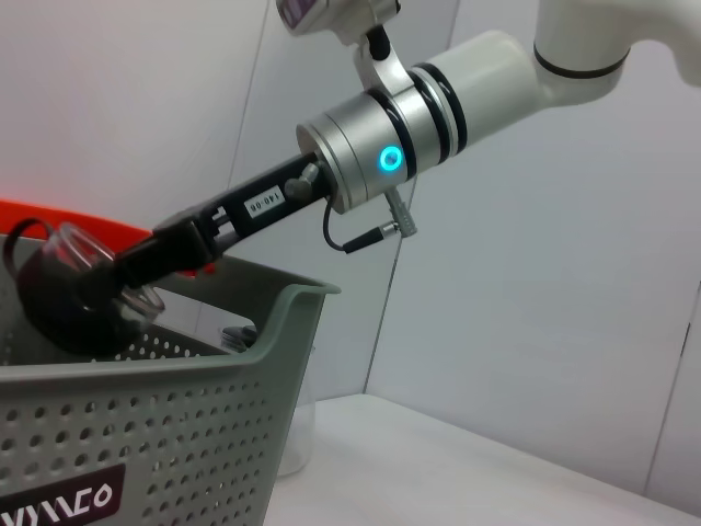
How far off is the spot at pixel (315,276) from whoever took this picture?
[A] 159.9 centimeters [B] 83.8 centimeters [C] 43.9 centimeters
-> [B]
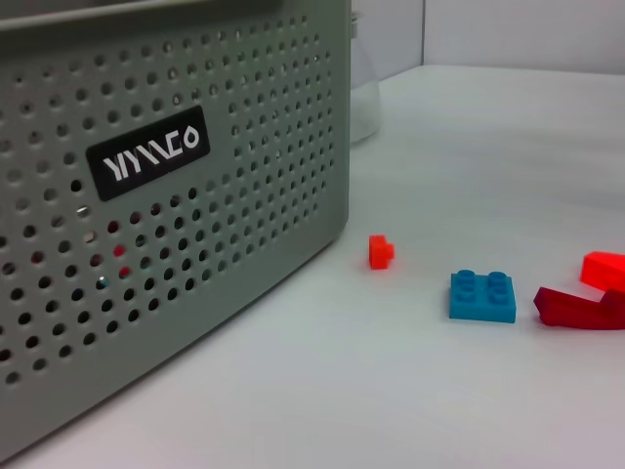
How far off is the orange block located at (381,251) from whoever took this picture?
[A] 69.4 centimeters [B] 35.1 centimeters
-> [B]
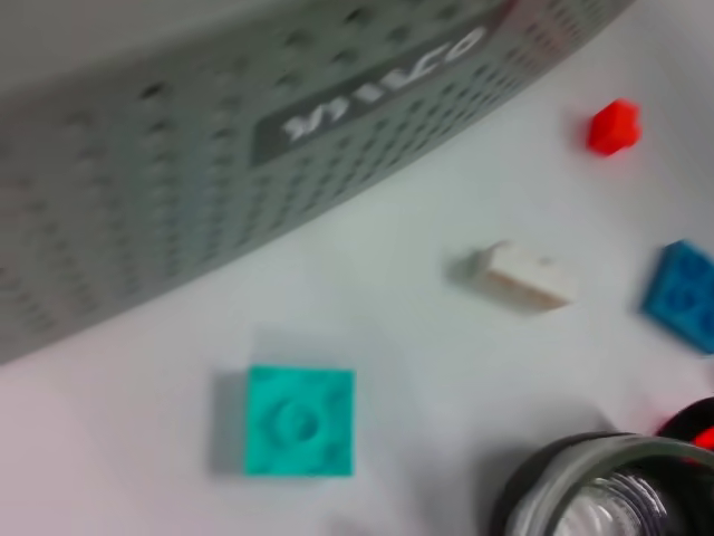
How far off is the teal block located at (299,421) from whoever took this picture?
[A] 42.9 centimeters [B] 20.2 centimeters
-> [B]
